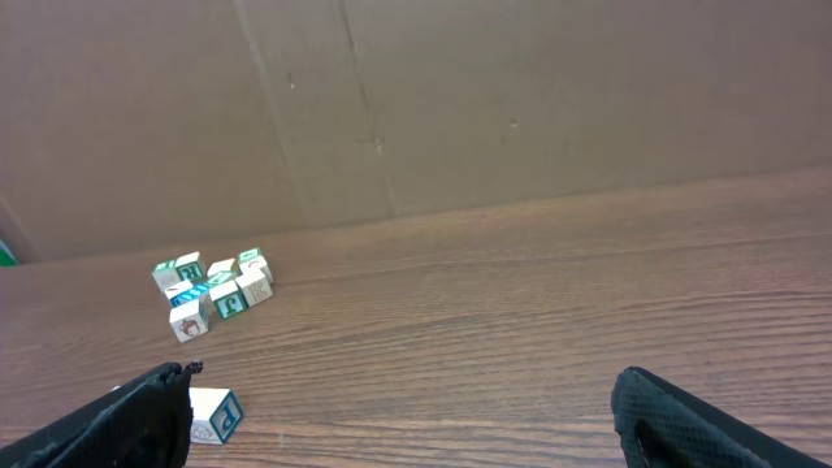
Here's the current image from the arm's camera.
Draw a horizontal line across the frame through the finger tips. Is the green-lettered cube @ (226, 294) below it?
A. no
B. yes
A
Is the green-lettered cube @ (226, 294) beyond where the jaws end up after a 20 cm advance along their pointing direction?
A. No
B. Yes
B
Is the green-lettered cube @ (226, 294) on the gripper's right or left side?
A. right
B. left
B
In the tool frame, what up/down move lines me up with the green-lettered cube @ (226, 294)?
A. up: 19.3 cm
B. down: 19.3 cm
B
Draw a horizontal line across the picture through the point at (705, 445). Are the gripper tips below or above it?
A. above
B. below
A
